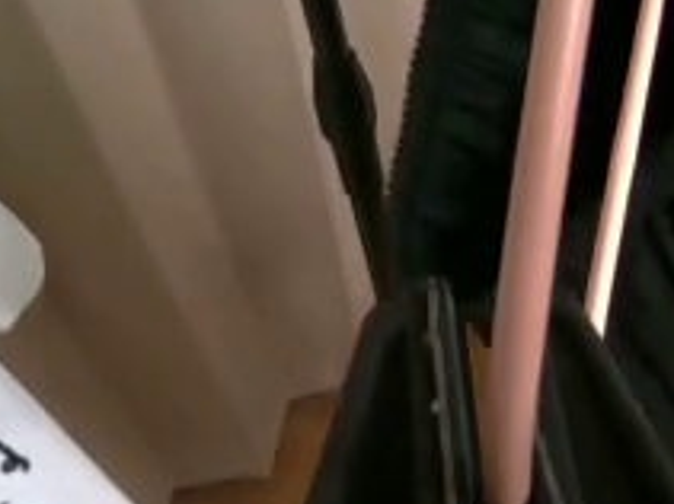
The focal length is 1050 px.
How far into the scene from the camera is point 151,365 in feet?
3.86

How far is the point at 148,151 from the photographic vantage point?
3.364 feet

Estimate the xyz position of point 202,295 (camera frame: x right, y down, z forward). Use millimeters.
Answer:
(-146, 48, 1164)

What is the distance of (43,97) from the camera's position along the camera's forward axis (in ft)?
2.97

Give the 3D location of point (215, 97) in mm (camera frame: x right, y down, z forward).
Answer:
(-120, -154, 1081)

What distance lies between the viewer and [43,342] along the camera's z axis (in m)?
1.07

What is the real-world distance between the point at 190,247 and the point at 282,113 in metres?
0.17

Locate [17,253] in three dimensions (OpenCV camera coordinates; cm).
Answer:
(-20.1, 0.2, 67.7)

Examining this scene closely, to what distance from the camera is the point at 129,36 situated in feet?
3.23

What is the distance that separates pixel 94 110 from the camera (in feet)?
3.05

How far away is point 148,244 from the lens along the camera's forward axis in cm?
103.6

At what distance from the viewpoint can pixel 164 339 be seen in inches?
45.09

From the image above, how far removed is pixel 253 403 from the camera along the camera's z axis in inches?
51.08
